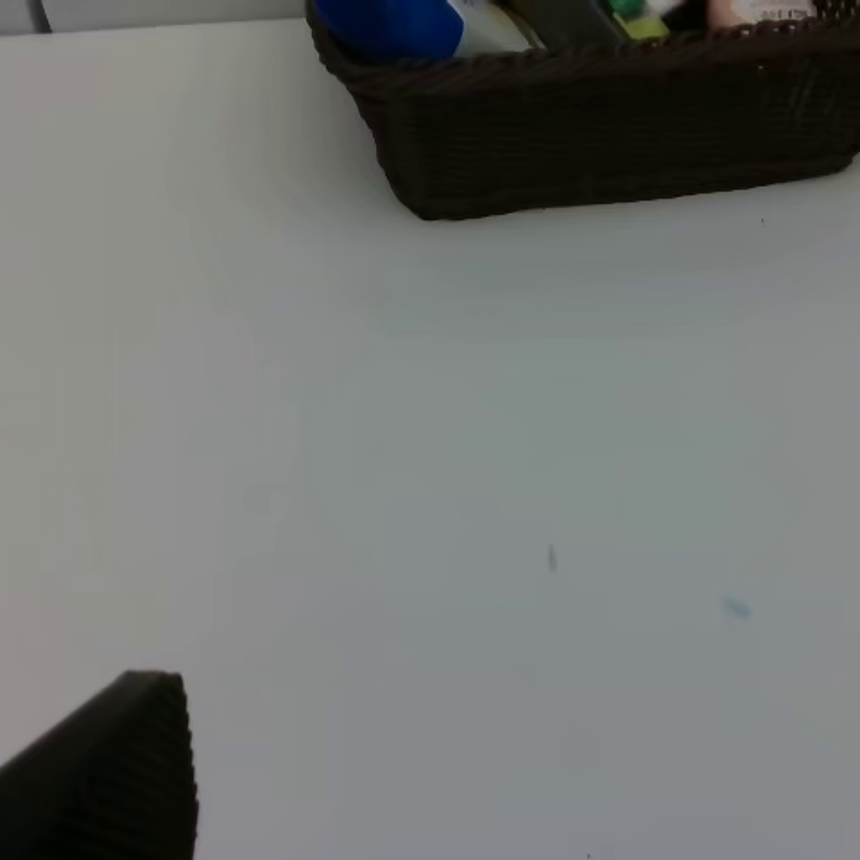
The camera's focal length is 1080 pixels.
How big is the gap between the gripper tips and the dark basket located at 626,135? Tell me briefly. From the end effector fingertips to the dark basket located at 626,135 it is 42.2 centimetres.
